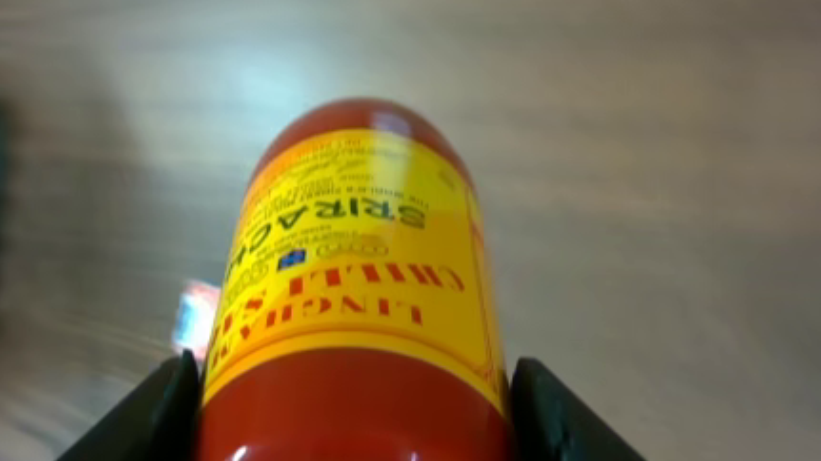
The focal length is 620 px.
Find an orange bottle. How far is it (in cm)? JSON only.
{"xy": [355, 418], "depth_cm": 7.2}
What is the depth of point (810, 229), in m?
0.318
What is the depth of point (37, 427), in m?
0.529
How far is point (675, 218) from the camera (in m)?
0.346
